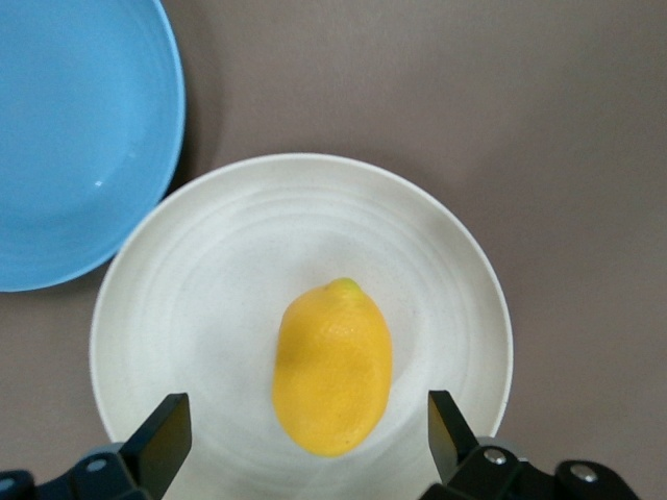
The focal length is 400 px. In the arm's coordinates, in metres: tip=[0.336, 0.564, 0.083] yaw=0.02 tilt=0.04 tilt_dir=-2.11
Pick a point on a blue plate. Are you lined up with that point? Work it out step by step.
Blue plate: at (73, 136)
Where the gripper would land: (314, 367)
Offset right in the picture ≈ -0.136 m
Offset up in the picture ≈ 0.116 m
Picture right, in the arm's axes = (cos(yaw), sin(yaw)) = (cos(0.02), sin(0.02)) = (1.000, 0.020)
Picture up, in the arm's axes = (-sin(yaw), cos(yaw)) = (-0.020, 1.000)
Move = offset right × picture right + offset up × picture up = -0.136 × (1.000, 0.020) + 0.116 × (-0.020, 1.000) = (-0.138, 0.113) m
Goal = tip + move = (0.336, 0.564) + (-0.138, 0.113) = (0.198, 0.677) m
Distance to move = √((-0.138)² + 0.113²) = 0.178 m
Lined up (within 0.02 m)? 0.178 ≥ 0.02, so no
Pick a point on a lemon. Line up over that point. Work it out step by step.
Lemon: at (331, 367)
Where the gripper would land: (314, 367)
Offset right in the picture ≈ 0.008 m
Offset up in the picture ≈ 0.001 m
Picture right, in the arm's axes = (cos(yaw), sin(yaw)) = (cos(0.02), sin(0.02)) = (1.000, 0.020)
Picture up, in the arm's axes = (-sin(yaw), cos(yaw)) = (-0.020, 1.000)
Move = offset right × picture right + offset up × picture up = 0.008 × (1.000, 0.020) + 0.001 × (-0.020, 1.000) = (0.008, 0.001) m
Goal = tip + move = (0.336, 0.564) + (0.008, 0.001) = (0.344, 0.565) m
Distance to move = √(0.008² + 0.001²) = 0.008 m
Lined up before moving (within 0.02 m)? 0.008 < 0.02, so yes
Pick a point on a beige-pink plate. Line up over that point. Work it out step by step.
Beige-pink plate: at (210, 271)
Where the gripper would land: (314, 367)
Offset right in the picture ≈ -0.063 m
Offset up in the picture ≈ 0.039 m
Picture right, in the arm's axes = (cos(yaw), sin(yaw)) = (cos(0.02), sin(0.02)) = (1.000, 0.020)
Picture up, in the arm's axes = (-sin(yaw), cos(yaw)) = (-0.020, 1.000)
Move = offset right × picture right + offset up × picture up = -0.063 × (1.000, 0.020) + 0.039 × (-0.020, 1.000) = (-0.064, 0.038) m
Goal = tip + move = (0.336, 0.564) + (-0.064, 0.038) = (0.272, 0.602) m
Distance to move = √((-0.064)² + 0.038²) = 0.074 m
Lined up before moving (within 0.02 m)? 0.074 ≥ 0.02, so no
